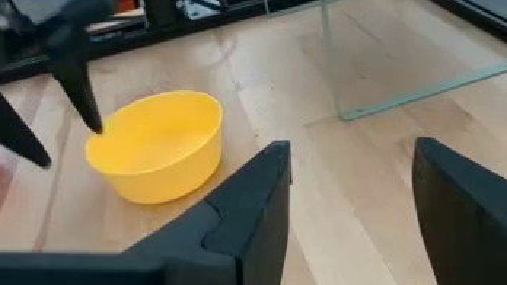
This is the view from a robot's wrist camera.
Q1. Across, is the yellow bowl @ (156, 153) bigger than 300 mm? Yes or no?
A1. No

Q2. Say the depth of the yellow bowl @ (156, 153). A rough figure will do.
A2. Approx. 447 mm

